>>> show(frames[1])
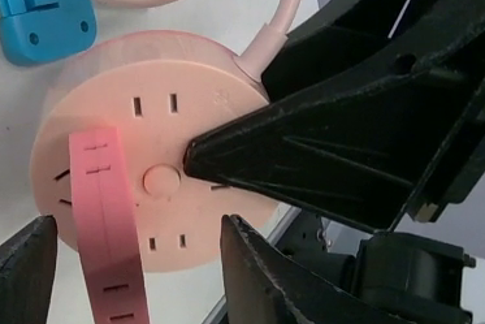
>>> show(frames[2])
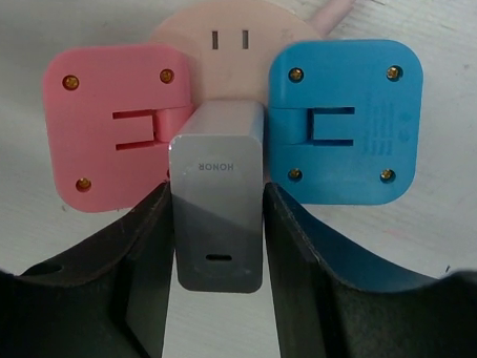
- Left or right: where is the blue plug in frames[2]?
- right
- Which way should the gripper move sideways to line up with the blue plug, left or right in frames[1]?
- left
